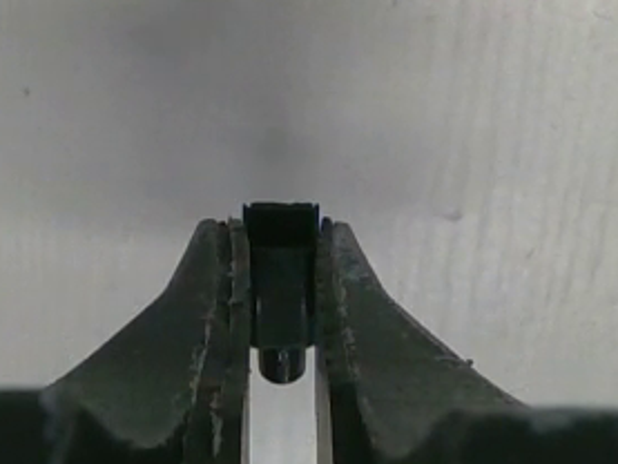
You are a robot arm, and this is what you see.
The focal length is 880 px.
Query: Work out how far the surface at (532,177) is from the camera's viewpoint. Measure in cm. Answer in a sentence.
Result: I'd say 17.6 centimeters.
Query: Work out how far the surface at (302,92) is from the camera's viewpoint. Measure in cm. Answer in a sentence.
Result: I'd say 17.0 centimeters.
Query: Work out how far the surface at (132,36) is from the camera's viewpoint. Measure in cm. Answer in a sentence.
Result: I'd say 16.5 centimeters.
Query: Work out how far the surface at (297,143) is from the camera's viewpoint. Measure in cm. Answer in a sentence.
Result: I'd say 17.4 centimeters.
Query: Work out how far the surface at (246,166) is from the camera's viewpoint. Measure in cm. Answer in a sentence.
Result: I'd say 17.6 centimeters.
